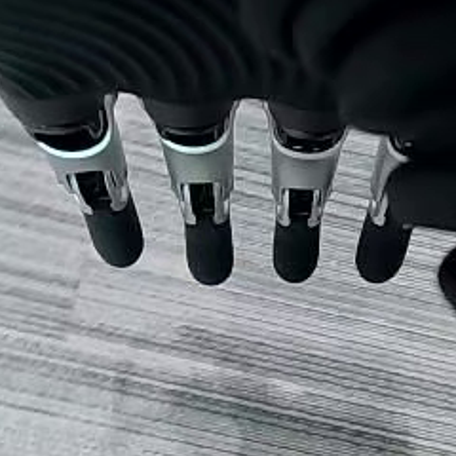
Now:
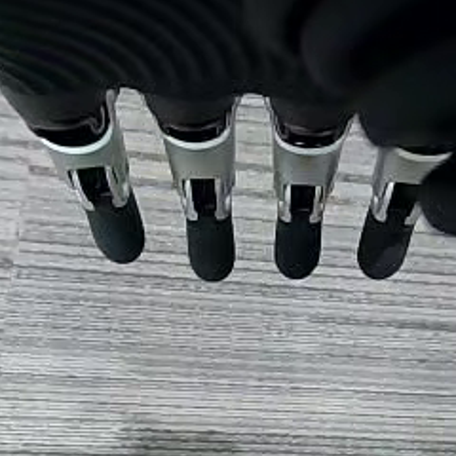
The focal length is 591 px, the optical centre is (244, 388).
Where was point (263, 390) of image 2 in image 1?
[313, 314]
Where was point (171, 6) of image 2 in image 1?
on the gripper
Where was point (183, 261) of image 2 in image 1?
[263, 181]
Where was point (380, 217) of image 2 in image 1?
on the gripper
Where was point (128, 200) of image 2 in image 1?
on the gripper
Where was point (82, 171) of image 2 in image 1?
on the gripper
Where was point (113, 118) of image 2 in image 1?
on the gripper
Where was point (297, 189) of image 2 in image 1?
on the gripper
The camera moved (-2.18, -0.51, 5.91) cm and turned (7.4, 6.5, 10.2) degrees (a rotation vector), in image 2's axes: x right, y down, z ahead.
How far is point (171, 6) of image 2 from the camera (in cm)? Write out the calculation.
Same point in image 1: it moves with the camera, so can't triangulate
Depth by eye ≈ 7.1 cm
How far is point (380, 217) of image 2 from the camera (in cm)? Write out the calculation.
Same point in image 1: it moves with the camera, so can't triangulate
Depth by eye ≈ 17.0 cm
